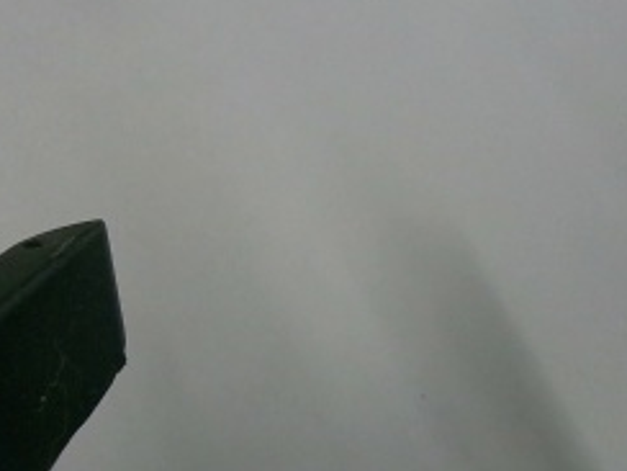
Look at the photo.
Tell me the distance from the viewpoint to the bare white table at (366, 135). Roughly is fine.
about 17 cm
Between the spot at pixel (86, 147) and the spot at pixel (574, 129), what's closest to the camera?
the spot at pixel (574, 129)
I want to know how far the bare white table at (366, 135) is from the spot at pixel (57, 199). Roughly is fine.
about 10 cm
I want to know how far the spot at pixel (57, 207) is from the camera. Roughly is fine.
about 19 cm
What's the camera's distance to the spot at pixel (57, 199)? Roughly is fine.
about 19 cm
